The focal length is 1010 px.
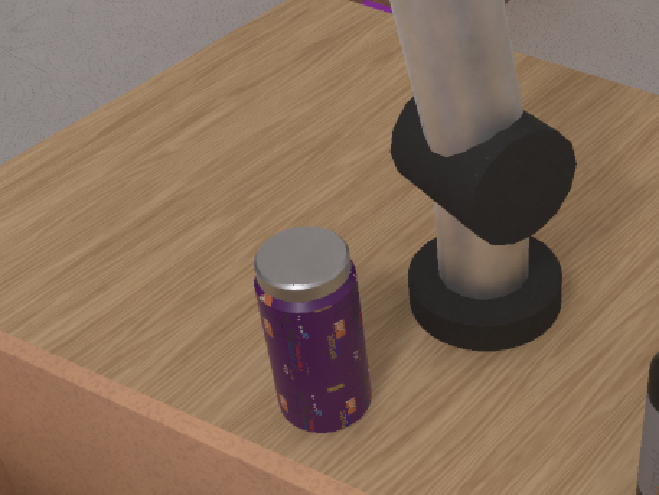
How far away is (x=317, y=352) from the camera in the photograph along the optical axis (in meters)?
0.69

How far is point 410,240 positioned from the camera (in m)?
0.91

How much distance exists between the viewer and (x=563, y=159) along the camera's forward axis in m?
0.72

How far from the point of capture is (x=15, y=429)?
0.59 metres

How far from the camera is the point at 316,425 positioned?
74.1 centimetres

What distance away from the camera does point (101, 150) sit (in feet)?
3.55

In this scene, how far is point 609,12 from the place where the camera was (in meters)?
2.63

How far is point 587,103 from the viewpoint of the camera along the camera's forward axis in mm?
1045

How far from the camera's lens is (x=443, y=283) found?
31.94 inches
